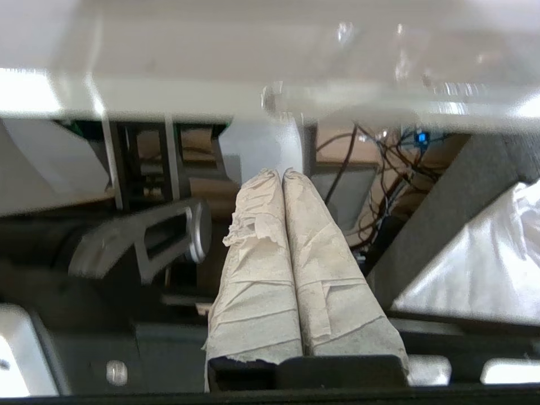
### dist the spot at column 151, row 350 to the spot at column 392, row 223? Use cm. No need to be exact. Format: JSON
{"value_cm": 101}

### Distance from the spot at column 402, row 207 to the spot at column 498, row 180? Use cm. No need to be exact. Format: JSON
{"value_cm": 39}

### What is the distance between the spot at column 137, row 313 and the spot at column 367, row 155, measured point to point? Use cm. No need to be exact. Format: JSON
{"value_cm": 87}

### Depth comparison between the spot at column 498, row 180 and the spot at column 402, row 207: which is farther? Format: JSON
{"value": "spot at column 402, row 207"}

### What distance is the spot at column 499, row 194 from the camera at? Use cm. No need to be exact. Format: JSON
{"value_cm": 67}

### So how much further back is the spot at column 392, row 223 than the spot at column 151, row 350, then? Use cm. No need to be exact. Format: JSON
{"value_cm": 91}

